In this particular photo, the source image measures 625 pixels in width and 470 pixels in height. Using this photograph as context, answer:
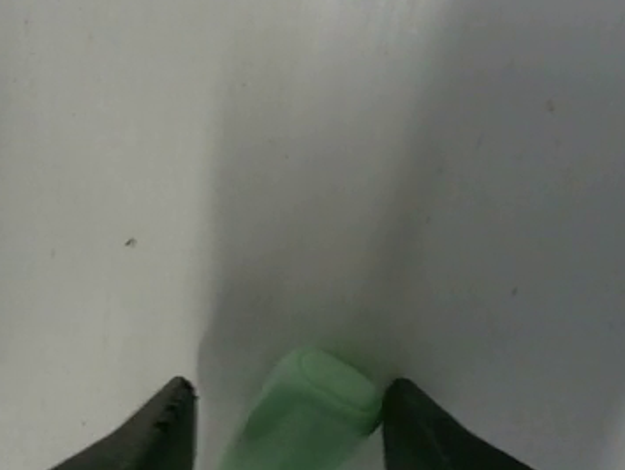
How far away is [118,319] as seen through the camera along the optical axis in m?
0.156

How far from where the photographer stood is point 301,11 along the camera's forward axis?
118mm

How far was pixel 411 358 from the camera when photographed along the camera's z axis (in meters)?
0.143

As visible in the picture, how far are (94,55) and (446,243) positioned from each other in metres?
0.074

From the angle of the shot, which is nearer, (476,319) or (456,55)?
(456,55)

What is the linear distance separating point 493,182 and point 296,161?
36mm

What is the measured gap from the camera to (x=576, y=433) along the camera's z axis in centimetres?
14.2

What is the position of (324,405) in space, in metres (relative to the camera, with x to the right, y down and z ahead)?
(0.002, 0.034, 0.136)

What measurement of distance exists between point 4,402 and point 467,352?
12.0 centimetres

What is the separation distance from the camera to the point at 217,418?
0.163m

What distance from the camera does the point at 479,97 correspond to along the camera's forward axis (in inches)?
4.64

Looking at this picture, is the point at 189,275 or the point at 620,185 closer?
the point at 620,185

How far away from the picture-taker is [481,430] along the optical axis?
5.80 inches

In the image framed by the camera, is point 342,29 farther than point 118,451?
Yes

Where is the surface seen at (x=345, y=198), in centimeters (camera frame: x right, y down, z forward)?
(0.6, -0.7, 13.1)

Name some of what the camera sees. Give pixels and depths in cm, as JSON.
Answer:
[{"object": "green cap", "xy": [294, 430], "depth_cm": 14.1}]

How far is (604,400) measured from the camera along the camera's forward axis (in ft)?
0.451
